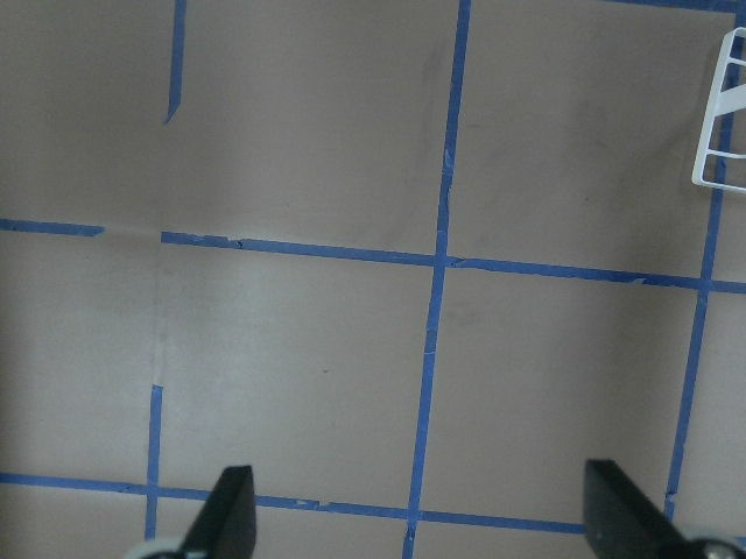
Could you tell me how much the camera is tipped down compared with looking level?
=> About 84 degrees.
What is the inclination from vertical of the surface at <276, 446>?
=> About 90 degrees.
